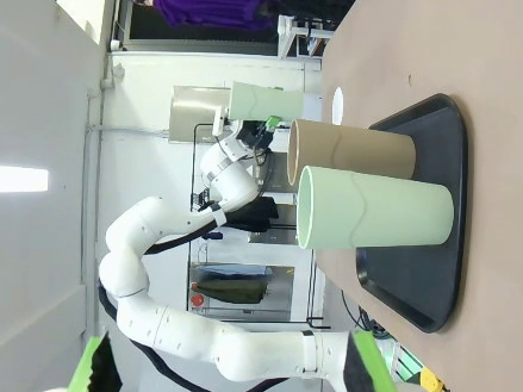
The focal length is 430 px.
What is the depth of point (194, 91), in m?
4.453
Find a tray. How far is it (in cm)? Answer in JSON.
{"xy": [413, 279], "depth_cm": 49.9}
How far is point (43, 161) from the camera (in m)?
3.297
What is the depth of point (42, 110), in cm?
319.1
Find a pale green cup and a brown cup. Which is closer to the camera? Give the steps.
Pale green cup: pixel (347, 210), depth ≈ 40.1 cm
Brown cup: pixel (318, 144), depth ≈ 50.1 cm
Depths: 40.1 < 50.1
Closer to the camera: pale green cup
